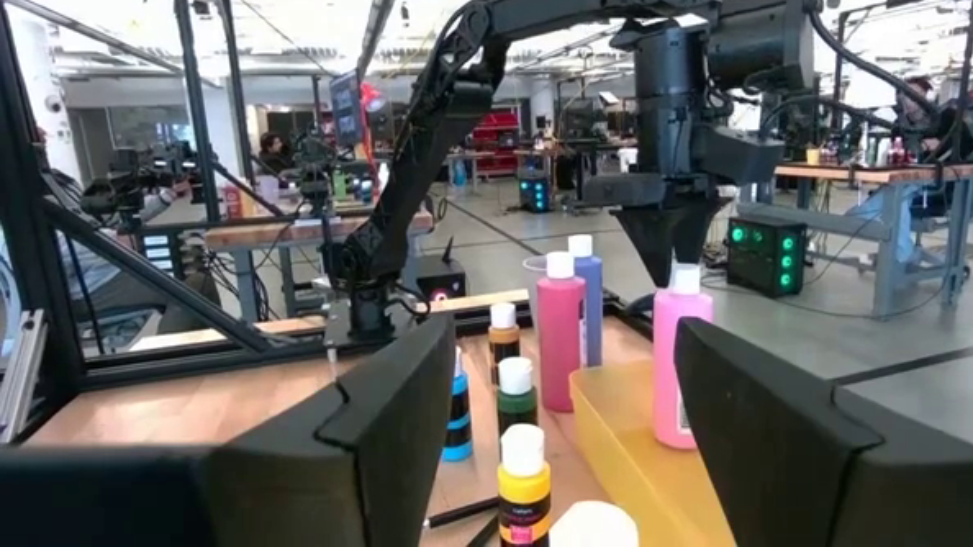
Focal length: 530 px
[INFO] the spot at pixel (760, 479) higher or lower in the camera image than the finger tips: lower
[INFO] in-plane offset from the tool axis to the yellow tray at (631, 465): right by 0.062 metres / down by 0.204 metres
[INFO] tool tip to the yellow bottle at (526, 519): 0.266 metres
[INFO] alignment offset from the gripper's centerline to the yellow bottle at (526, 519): left by 0.008 metres / down by 0.218 metres
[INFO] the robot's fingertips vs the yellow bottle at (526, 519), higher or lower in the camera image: higher
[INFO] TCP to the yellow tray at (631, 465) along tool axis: 0.184 metres
